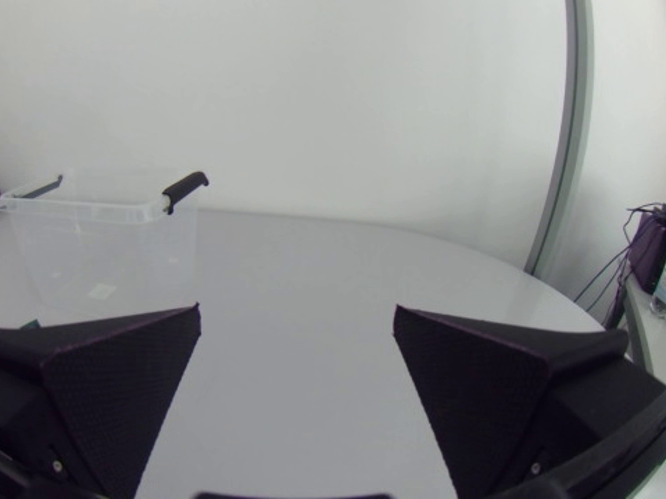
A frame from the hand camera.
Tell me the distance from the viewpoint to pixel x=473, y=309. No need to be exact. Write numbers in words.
Four hundred eighty-six millimetres.
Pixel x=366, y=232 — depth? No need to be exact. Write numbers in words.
Seven hundred forty-five millimetres.
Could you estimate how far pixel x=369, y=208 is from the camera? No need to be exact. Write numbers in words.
Seven hundred ninety-one millimetres.
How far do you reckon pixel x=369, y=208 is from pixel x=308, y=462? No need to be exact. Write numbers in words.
Six hundred thirty-eight millimetres.
